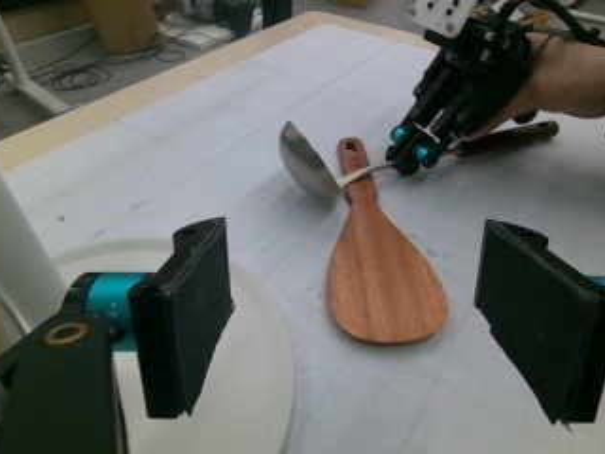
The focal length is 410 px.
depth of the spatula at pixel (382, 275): 27.4cm
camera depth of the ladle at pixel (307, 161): 30.3cm
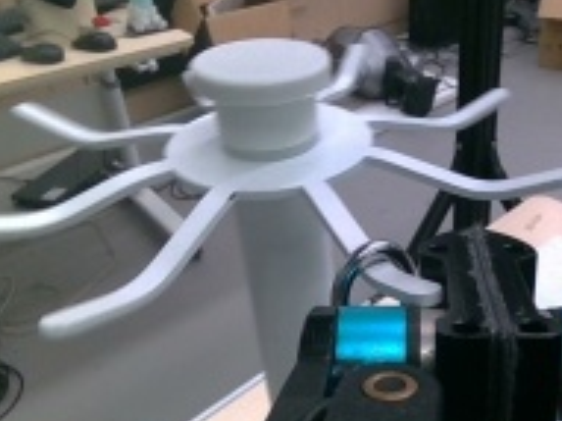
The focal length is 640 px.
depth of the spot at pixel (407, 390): 6.9cm
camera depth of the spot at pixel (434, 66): 295.3cm
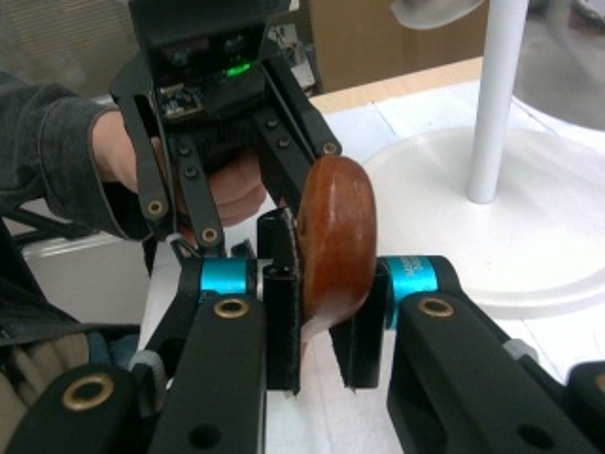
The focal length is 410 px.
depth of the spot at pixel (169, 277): 33.1cm
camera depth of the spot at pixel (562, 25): 25.1cm
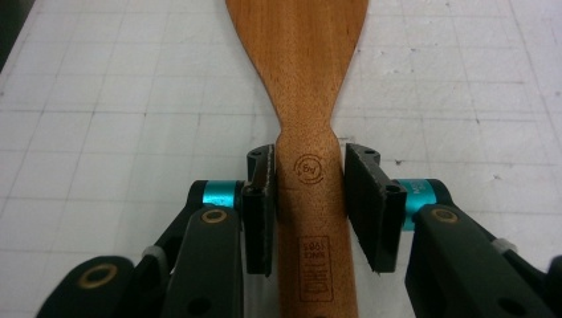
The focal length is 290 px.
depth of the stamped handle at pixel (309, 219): 8.7cm
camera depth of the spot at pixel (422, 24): 14.1cm
